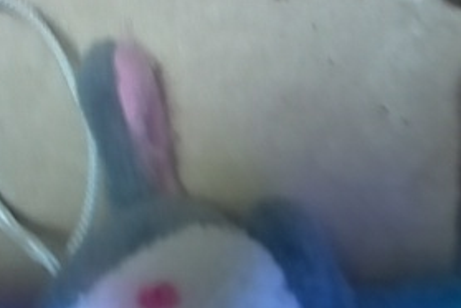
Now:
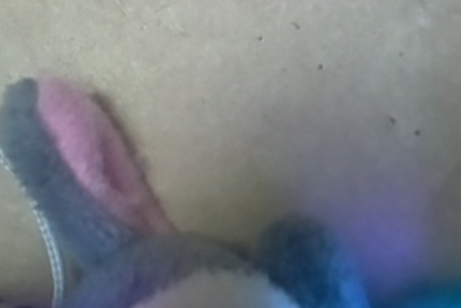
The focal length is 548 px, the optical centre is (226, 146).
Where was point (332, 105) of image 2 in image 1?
[338, 93]
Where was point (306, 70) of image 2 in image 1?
[319, 63]
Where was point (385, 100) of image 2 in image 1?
[381, 92]
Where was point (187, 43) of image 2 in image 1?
[224, 33]
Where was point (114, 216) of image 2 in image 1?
[154, 168]
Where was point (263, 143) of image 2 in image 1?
[279, 119]
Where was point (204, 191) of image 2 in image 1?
[227, 154]
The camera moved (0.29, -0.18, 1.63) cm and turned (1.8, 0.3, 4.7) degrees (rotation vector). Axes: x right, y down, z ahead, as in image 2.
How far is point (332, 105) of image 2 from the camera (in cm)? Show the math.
Match in image 1: (338, 93)
Lens distortion: small
Corrected for the turn = (338, 93) rotated by (-1.8, -0.3, -4.7) degrees = (331, 102)
Disparity in y = 102 - 105 = -3 px, too small to triangulate
Depth by eye ≈ 6.8 cm
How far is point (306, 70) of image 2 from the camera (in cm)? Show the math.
Match in image 1: (319, 63)
Lens distortion: small
Corrected for the turn = (319, 63) rotated by (-1.8, -0.3, -4.7) degrees = (309, 73)
Disparity in x = 309 - 306 = 3 px, too small to triangulate
Depth by eye ≈ 6.8 cm
